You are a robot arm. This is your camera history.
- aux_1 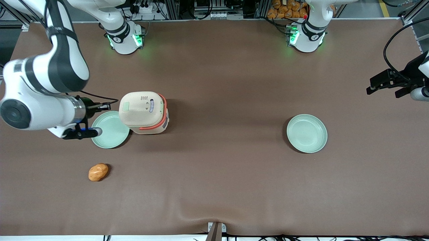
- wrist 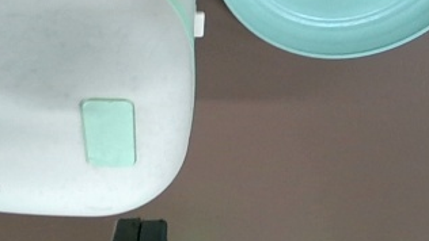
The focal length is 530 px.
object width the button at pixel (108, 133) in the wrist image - 2.5cm
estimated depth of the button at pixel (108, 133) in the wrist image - 25.8cm
